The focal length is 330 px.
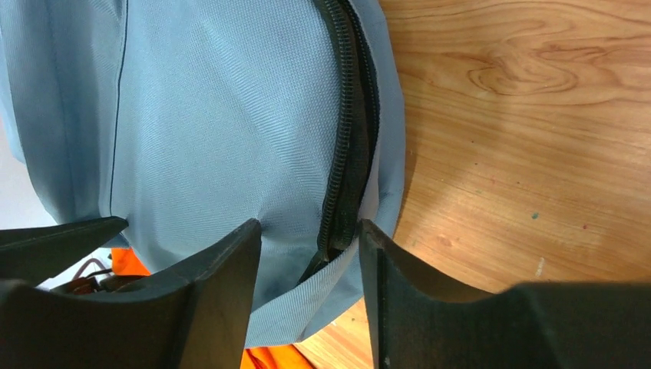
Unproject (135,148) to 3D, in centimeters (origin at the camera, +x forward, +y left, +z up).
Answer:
(21.0, 12.0, 2.2)

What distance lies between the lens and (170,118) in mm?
180

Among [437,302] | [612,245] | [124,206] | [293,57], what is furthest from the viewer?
[124,206]

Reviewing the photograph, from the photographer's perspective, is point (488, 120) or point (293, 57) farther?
point (488, 120)

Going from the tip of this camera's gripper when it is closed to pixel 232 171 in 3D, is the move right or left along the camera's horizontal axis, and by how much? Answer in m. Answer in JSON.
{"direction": "left", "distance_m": 0.038}

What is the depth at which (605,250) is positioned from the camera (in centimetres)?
15.3

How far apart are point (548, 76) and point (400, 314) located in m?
0.140

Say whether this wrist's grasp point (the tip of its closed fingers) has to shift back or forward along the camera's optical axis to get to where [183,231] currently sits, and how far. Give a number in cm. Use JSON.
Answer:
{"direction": "forward", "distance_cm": 5.2}

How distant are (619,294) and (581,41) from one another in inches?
5.92

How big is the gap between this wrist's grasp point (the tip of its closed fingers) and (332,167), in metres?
0.034

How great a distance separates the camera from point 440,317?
0.153ft

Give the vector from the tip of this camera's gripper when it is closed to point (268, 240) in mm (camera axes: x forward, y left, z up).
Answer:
(13, 21, -9)

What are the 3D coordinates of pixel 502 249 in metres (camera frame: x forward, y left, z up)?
(0.183, -0.100, -0.037)

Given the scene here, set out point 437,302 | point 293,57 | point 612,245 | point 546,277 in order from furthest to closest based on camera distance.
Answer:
point 546,277 > point 612,245 > point 293,57 > point 437,302

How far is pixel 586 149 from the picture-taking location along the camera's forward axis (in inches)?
5.79

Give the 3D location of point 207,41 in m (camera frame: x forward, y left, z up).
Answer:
(0.147, 0.052, 0.063)

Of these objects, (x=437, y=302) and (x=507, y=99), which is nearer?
(x=437, y=302)

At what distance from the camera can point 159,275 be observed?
8.3 cm

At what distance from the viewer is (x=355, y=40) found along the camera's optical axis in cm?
12.3

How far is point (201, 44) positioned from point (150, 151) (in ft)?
0.271

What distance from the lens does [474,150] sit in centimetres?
17.8

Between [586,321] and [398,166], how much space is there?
0.507ft

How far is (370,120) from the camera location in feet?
0.436

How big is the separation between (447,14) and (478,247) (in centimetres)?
12.8

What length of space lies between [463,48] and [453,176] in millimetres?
68

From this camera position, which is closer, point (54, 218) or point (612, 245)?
point (612, 245)

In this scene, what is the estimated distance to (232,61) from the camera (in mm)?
142
